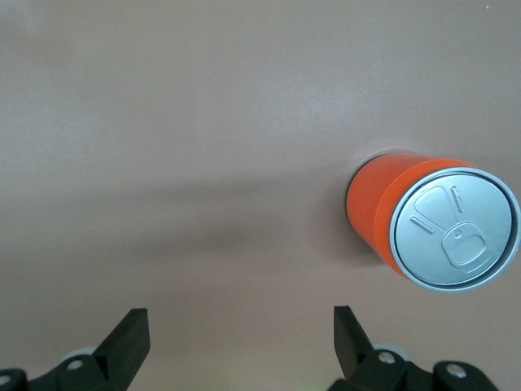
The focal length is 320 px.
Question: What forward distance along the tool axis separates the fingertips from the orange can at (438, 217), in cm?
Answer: Approx. 23 cm

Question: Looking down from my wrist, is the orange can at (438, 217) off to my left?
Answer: Nope

